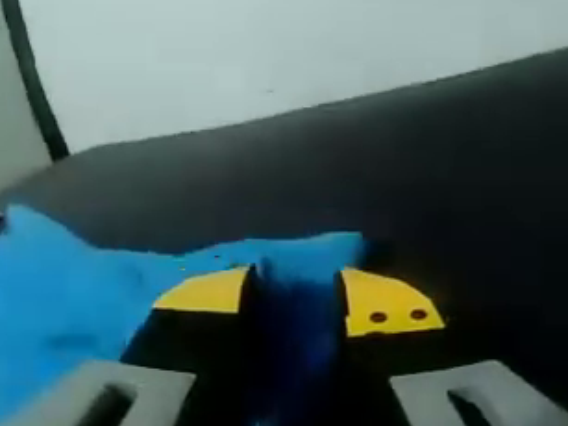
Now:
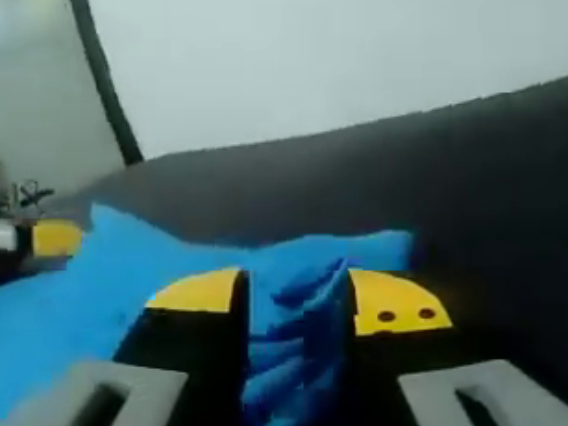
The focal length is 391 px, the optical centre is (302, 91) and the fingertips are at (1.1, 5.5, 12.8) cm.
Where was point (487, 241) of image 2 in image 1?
[457, 237]
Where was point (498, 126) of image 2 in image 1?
[445, 113]
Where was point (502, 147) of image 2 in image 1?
[453, 134]
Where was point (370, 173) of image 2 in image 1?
[309, 163]
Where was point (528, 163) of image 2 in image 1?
[486, 151]
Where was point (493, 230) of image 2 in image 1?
[461, 225]
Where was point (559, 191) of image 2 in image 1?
[529, 179]
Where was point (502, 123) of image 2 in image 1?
[448, 109]
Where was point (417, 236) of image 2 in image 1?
[372, 233]
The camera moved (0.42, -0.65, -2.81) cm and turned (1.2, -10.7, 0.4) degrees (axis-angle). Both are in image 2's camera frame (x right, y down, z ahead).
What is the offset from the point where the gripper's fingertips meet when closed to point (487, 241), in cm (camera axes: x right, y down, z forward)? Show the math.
In image 1: (457, 237)
Lens distortion: too large to triangulate
Depth ~ 15.9 cm
Right of the camera ~ 8.7 cm
Down from the camera ~ 7.1 cm
Offset = (right, down, depth) - fingertips = (8.7, 7.1, 15.9) - (1.1, 5.5, 12.8) = (7.6, 1.6, 3.1) cm
Between the fingers? no
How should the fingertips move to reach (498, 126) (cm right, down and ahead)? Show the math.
In image 1: (445, 113)
Lens distortion: too large to triangulate
Depth ~ 30.5 cm
Right of the camera ~ 16.9 cm
Down from the camera ~ 3.1 cm
Offset = (right, down, depth) - fingertips = (16.9, 3.1, 30.5) - (1.1, 5.5, 12.8) = (15.8, -2.4, 17.7) cm
Between the fingers? no
